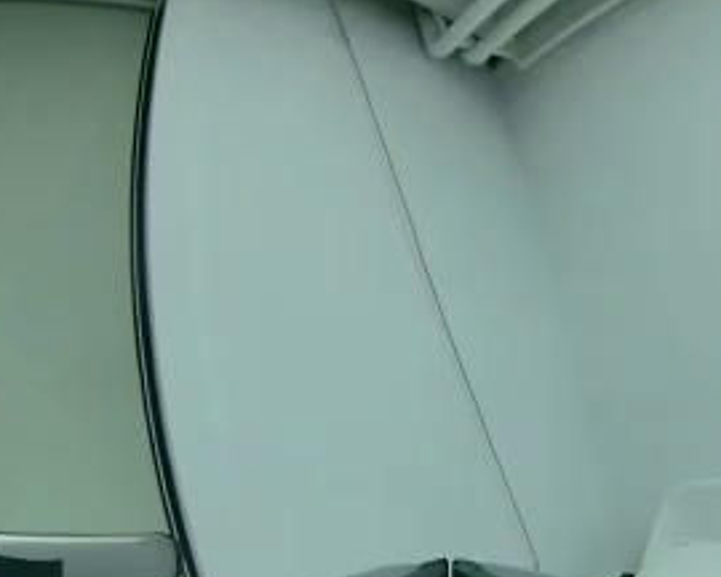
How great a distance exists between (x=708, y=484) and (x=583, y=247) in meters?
1.079

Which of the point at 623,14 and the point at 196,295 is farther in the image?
the point at 623,14

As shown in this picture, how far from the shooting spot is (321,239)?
3.690ft

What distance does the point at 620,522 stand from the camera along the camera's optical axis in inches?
51.69

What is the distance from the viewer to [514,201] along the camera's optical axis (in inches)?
66.93

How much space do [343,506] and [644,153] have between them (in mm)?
1647

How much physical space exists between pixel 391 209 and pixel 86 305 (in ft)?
2.914

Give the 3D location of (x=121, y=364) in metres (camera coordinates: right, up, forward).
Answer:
(-0.604, -0.168, 0.973)

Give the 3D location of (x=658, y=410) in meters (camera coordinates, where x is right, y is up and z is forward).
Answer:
(1.148, -0.442, 1.245)

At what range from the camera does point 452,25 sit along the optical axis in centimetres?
160.3

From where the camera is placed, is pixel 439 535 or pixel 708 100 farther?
pixel 708 100

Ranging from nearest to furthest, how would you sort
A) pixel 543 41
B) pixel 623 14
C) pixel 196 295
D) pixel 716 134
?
pixel 196 295, pixel 716 134, pixel 623 14, pixel 543 41

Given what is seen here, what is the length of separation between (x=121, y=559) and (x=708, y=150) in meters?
1.777

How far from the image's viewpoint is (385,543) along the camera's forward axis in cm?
87.0

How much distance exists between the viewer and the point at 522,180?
1.810 m

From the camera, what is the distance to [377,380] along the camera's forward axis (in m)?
1.043

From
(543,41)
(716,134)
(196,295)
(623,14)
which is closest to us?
(196,295)

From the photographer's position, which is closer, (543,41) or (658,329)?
(658,329)

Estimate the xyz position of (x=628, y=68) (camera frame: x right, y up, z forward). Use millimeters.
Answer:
(1049, 979, 1399)

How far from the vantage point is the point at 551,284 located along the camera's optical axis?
1641mm

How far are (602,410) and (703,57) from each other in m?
1.502

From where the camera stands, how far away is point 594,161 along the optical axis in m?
1.547

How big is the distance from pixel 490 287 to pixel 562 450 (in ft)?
2.249
